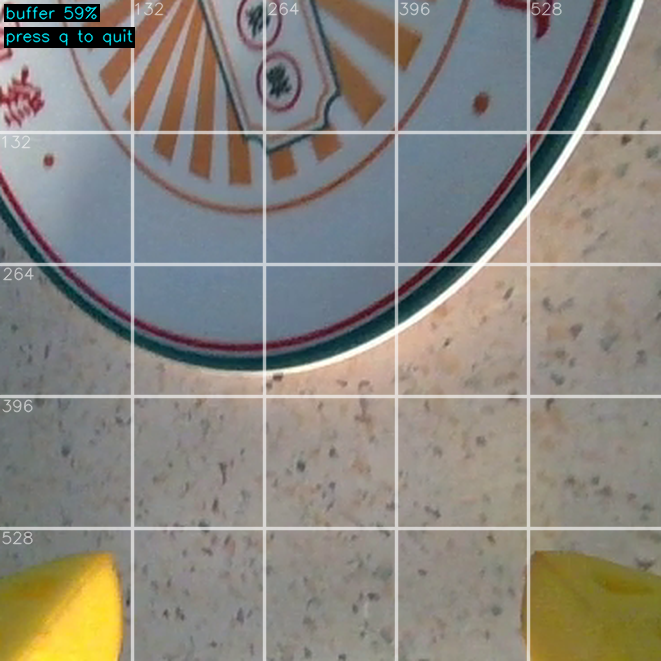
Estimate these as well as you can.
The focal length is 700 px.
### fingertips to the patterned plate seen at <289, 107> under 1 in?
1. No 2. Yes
1

